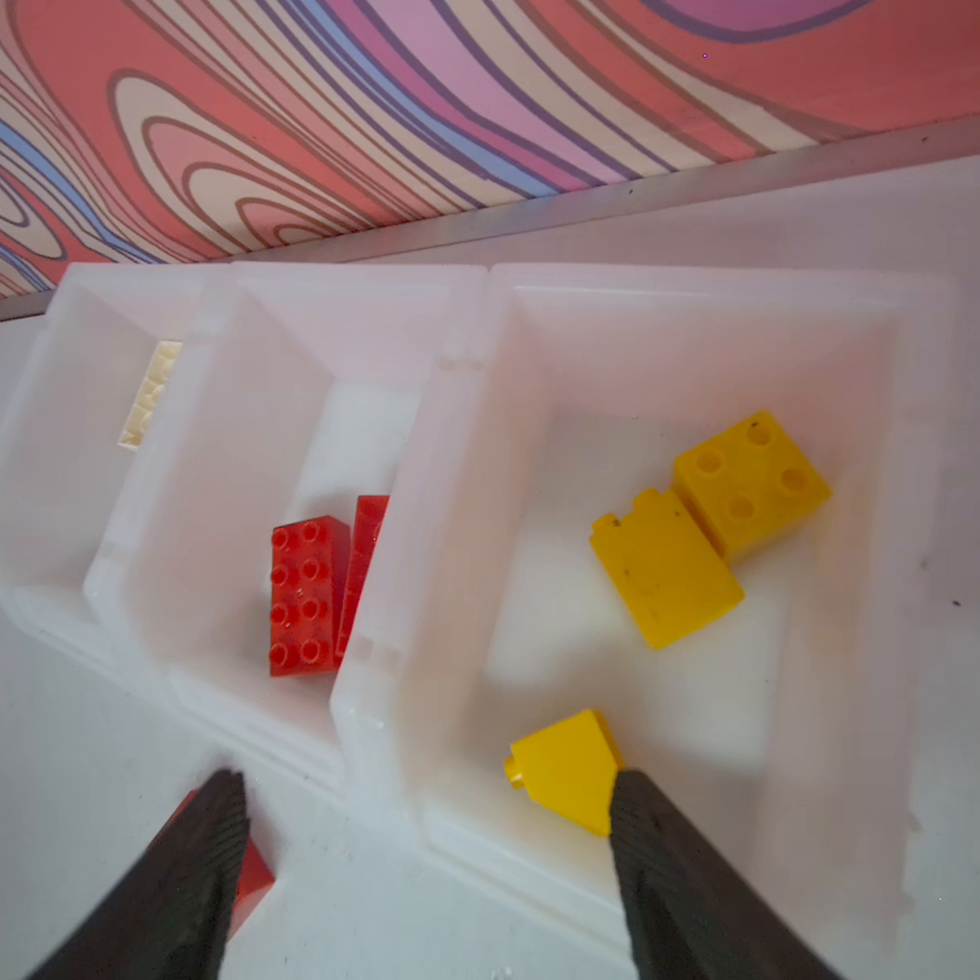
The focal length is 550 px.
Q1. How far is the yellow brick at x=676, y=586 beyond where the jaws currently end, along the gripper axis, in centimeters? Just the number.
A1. 8.3

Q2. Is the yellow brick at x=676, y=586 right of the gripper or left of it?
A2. right

